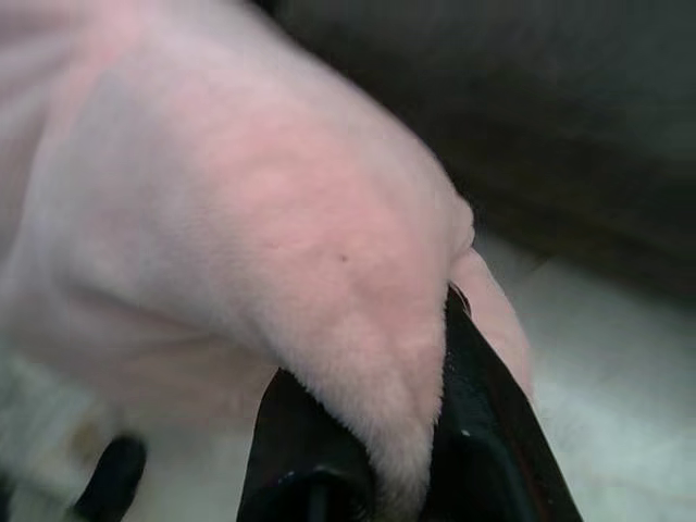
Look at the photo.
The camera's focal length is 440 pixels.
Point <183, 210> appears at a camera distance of 2.5 inches.
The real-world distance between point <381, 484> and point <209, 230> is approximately 1.6 inches.
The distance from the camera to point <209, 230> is 2.4 inches.
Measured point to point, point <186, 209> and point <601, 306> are 36.6 inches apart.
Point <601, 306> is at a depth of 32.8 inches.
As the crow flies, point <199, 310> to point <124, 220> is 1.2 inches.
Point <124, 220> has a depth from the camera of 3.2 inches.
